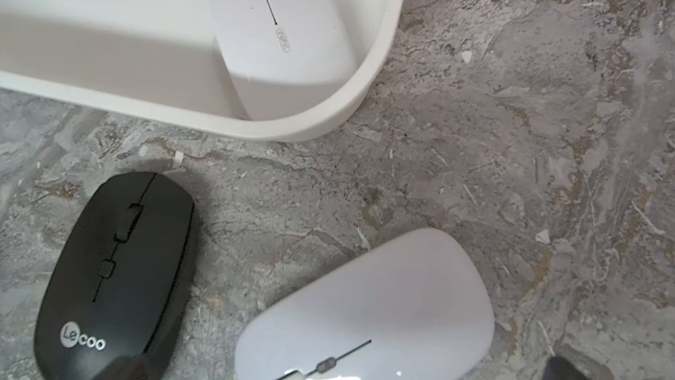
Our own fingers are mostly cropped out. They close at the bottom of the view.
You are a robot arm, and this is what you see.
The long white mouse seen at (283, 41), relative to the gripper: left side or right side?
left
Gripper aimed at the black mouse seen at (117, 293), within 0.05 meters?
nope
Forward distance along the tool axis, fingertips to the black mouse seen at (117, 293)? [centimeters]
7.5 centimeters
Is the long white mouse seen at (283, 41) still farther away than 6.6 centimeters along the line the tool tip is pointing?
yep
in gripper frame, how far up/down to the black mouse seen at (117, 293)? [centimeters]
down 5.4 centimeters
